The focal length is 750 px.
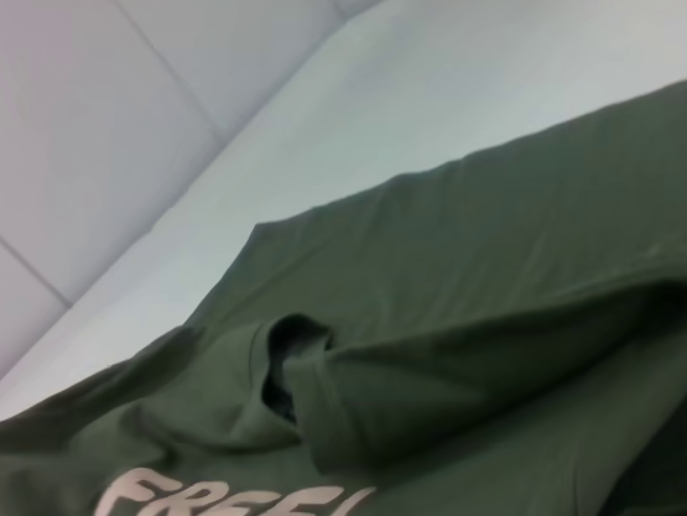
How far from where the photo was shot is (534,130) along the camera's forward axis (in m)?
0.550

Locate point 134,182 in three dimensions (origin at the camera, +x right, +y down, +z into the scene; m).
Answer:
(-0.312, -0.113, 1.130)

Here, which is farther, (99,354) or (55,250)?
(55,250)

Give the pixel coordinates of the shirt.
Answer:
(495, 305)

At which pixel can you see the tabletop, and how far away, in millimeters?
[469,57], 791 millimeters

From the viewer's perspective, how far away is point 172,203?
116.9 centimetres

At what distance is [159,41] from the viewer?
1.185 m

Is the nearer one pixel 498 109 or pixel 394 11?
pixel 498 109

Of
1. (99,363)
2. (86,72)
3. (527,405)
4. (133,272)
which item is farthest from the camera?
(86,72)

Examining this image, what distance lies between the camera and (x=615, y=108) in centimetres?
49.2

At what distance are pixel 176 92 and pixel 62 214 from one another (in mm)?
280

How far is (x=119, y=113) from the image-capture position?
112.7cm

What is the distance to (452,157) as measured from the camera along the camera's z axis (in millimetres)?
603

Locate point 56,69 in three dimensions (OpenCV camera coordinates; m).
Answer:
(-0.401, -0.263, 1.068)

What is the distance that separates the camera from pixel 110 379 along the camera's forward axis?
591 mm

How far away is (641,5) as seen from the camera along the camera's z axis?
0.613m

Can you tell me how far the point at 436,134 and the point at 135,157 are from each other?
610 mm

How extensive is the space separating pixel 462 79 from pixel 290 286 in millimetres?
297

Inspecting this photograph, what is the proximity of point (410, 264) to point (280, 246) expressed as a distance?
0.203 meters
